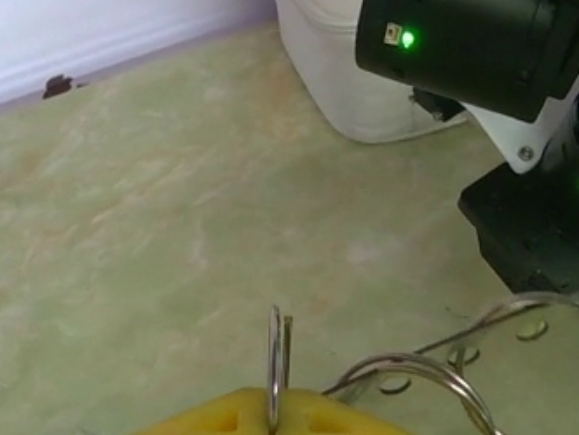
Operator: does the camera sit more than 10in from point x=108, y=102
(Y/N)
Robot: Y
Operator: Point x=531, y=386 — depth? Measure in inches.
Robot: 12.6in
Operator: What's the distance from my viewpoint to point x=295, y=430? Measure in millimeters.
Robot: 79mm
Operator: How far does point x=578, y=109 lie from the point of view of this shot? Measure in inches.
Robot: 9.1in
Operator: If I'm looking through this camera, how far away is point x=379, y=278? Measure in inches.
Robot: 15.0in
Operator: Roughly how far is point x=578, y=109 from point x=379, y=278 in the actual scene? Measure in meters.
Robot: 0.172m
